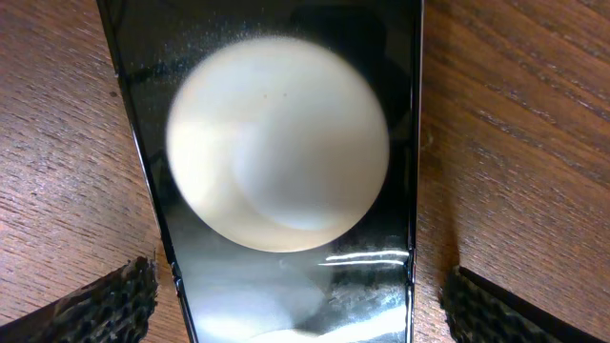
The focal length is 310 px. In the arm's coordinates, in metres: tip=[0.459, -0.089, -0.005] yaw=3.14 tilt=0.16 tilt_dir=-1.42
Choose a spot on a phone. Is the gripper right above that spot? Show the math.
Phone: at (329, 292)
Going straight down, the gripper lands at: (303, 266)
Offset right in the image ≈ 0.009 m
Offset up in the image ≈ -0.010 m
Image right, in the arm's axes = (cos(yaw), sin(yaw)) = (cos(3.14), sin(3.14)) = (-1.000, 0.002)
Image up, in the arm's axes = (-sin(yaw), cos(yaw)) = (-0.002, -1.000)
Move = offset right · image right + offset up · image up = 0.009 · (-1.000, 0.002) + (-0.010) · (-0.002, -1.000) = (-0.009, 0.010) m
Goal = tip + move = (0.459, -0.089) + (-0.009, 0.010) = (0.450, -0.079) m
Length of the move = √((-0.009)² + 0.010²) = 0.013 m
Lined up (within 0.02 m)? 0.013 < 0.02, so yes
